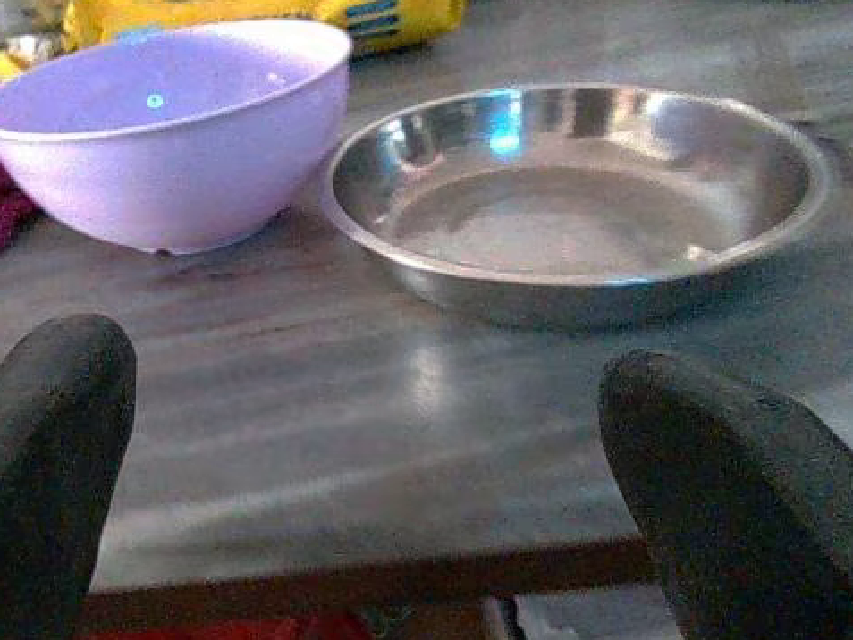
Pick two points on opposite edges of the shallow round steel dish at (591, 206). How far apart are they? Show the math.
Real span: about 13.7 cm
Opposite edges: (324, 206), (821, 206)
Span in pixels = 821 - 324 = 497 px
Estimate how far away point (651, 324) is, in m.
0.20
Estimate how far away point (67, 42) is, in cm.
42.9
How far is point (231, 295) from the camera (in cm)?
24.7
